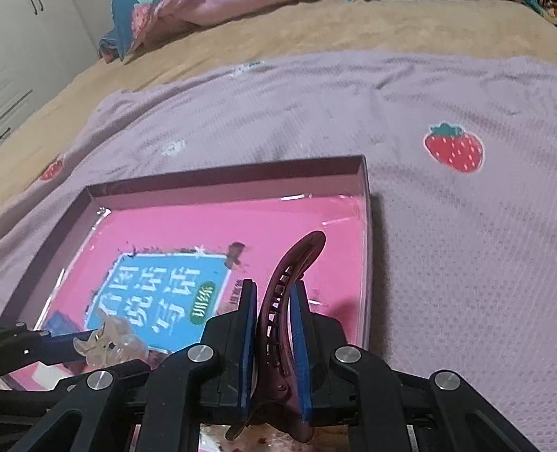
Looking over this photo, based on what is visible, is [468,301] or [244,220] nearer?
[468,301]

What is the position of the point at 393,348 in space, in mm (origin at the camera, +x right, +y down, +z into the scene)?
(65, 70, 166)

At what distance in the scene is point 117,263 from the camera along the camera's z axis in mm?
276

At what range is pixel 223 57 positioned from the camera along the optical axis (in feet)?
2.124

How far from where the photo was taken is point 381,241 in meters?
0.217

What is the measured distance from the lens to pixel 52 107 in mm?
1002

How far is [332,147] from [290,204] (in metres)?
0.076

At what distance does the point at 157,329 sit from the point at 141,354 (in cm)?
4.9

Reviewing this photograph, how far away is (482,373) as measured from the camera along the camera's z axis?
138 mm

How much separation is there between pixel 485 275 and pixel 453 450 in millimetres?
161

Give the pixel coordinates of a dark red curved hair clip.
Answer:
(284,302)

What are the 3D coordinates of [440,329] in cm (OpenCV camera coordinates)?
(9.3, 6.0, 16.4)

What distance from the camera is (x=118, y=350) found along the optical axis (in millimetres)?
161

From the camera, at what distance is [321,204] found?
260 millimetres

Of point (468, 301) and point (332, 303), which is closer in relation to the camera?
point (468, 301)

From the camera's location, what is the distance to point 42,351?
0.504 feet

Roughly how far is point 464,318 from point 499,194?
11.1 cm

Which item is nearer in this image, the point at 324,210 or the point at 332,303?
the point at 332,303
